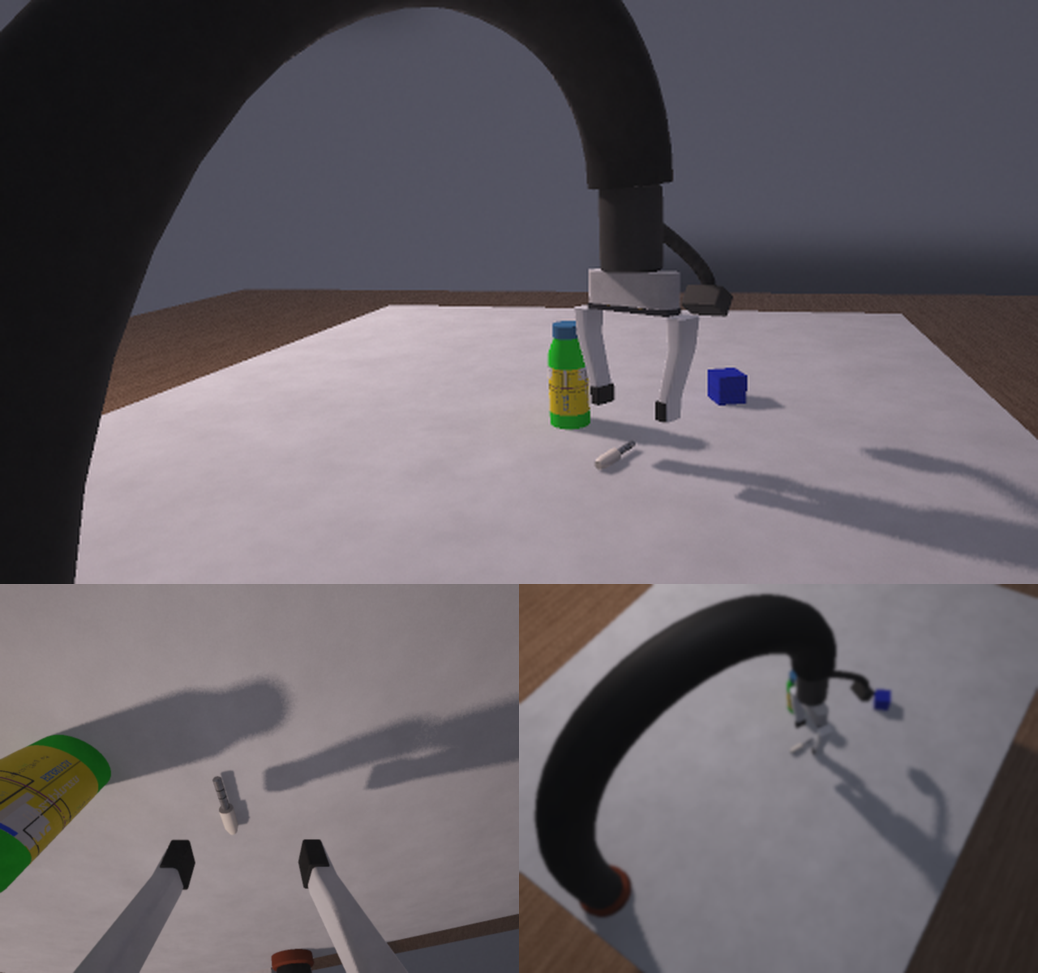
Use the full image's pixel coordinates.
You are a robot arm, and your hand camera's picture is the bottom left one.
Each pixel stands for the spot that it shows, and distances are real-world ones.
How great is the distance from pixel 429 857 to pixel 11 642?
14.79 inches

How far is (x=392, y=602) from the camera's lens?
9.2cm

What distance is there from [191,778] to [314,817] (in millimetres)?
110

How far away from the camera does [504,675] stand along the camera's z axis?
11.5 centimetres

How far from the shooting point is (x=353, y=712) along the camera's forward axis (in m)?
0.122

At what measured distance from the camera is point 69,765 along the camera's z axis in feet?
0.354

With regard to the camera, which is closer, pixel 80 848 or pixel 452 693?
pixel 452 693

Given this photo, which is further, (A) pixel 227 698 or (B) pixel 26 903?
(B) pixel 26 903

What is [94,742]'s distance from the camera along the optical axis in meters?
0.124

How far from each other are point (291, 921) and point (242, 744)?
1.051 ft

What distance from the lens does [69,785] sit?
0.104 metres

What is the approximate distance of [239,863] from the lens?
0.212 m

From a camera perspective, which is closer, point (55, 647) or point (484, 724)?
point (55, 647)

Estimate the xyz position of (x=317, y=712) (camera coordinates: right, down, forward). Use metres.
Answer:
(0.036, -0.040, 0.121)

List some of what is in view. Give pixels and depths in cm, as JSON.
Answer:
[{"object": "plug", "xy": [225, 808], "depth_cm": 15.1}]

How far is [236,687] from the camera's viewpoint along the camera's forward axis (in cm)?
11.0

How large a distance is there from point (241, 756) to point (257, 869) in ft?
0.477

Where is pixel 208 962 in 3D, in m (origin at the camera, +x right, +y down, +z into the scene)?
(-0.112, 0.403, 0.428)
